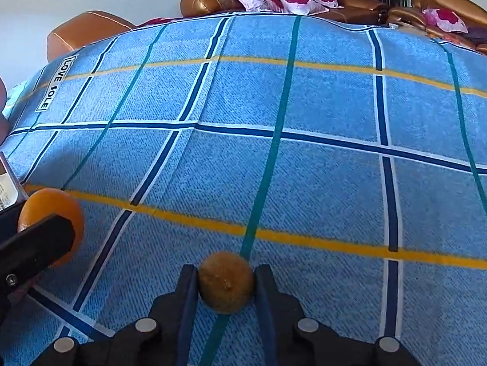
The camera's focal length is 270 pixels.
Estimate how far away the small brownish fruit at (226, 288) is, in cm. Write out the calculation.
Real size: about 2.7 cm
Endpoints: (226, 251), (226, 313)
Size in pixels = 313 - 251 = 62 px
Distance from the camera = focal length * real size / size in pixels = 270 * 2.7 / 62 = 11.8 cm
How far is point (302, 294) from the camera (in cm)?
11.8
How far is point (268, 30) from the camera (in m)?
0.225
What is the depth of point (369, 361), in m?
0.062
